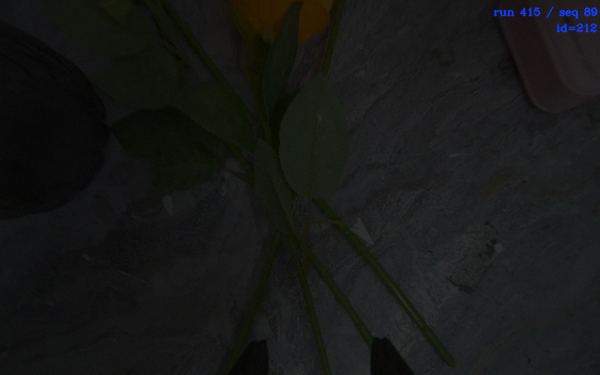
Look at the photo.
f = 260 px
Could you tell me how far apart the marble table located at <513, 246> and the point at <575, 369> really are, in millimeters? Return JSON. {"value_mm": 85}
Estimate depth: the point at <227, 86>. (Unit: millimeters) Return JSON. {"value_mm": 182}
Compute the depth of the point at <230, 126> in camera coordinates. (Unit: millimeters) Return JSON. {"value_mm": 161}
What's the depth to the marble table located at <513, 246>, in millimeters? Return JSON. {"value_mm": 161}
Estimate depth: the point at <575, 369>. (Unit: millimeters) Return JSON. {"value_mm": 149}
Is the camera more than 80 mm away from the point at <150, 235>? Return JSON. {"value": true}
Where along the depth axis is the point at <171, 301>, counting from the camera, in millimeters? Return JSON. {"value_mm": 171}
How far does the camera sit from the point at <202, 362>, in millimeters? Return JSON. {"value_mm": 165}
